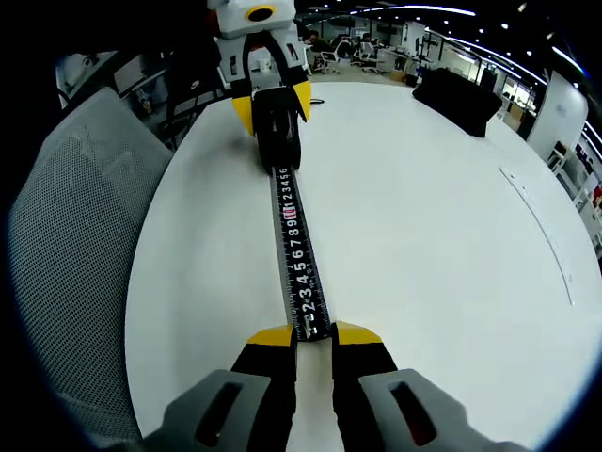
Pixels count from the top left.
Operator: If I drew a straight line from the spot at (262, 251) to the spot at (334, 284), how long would it be? (in cm)
Robot: 6.3 cm
Operator: If I drew a straight line from the spot at (290, 125) to the spot at (451, 287), how long would it be? (in cm)
Robot: 21.0 cm
Operator: If I drew a straight line from the spot at (439, 343) to the spot at (435, 305), how long would it be? (in cm)
Robot: 3.1 cm
Operator: Depth comparison between the spot at (451, 287) and the spot at (290, 125): which is farther?
Robot: the spot at (290, 125)
Operator: Report the depth value at the spot at (439, 343). (in cm)
Robot: 10.9 cm
Operator: Would you say the spot at (334, 284) lies more than 30 cm from where the camera is? Write 1 for yes and 0 for no.
Robot: 0
Operator: Can you tell how far the spot at (435, 305) is from the camera? (in cm)
Robot: 12.6 cm
Operator: What's the z-distance of the spot at (262, 251) from the camera? (in cm)
Robot: 16.0 cm
